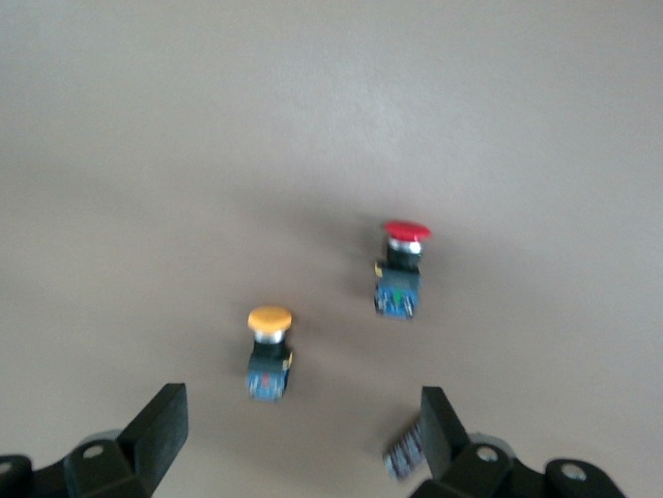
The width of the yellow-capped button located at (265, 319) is 3.9 centimeters.
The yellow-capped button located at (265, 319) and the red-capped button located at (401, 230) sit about 14.4 centimeters from each other.
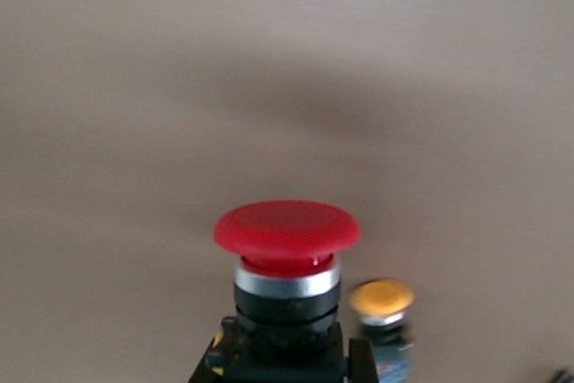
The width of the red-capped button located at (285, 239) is 4.1 centimeters.
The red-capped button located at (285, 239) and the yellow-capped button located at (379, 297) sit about 24.1 centimeters from each other.
